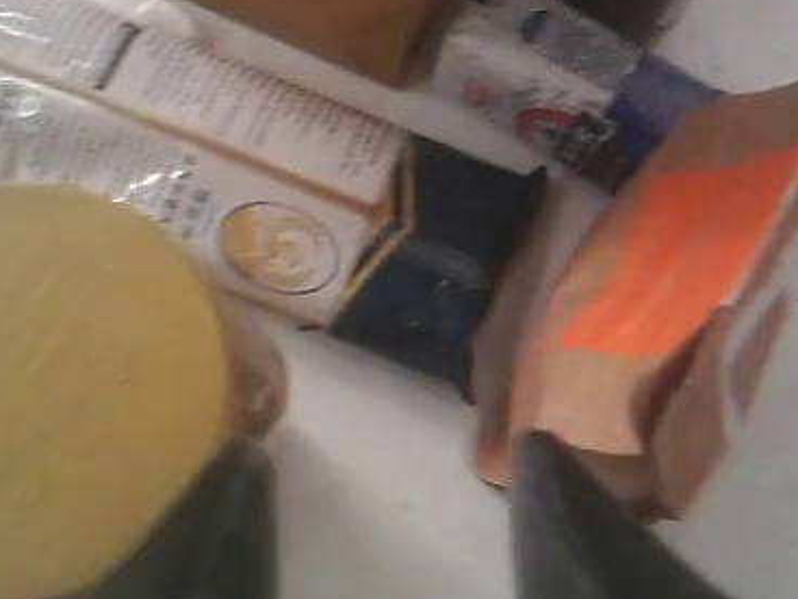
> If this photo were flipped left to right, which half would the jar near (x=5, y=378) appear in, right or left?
right
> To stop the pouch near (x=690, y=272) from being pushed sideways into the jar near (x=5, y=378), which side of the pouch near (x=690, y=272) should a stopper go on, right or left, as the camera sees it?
left
